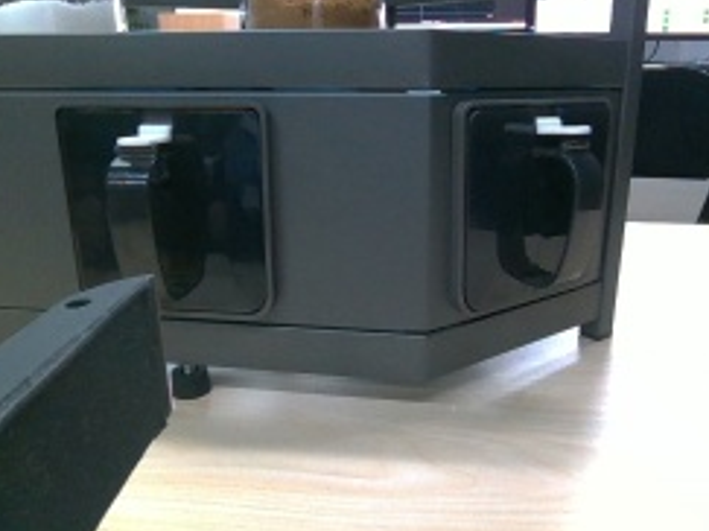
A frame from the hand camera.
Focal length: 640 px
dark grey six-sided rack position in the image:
<377, 170>
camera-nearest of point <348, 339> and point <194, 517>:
point <194, 517>
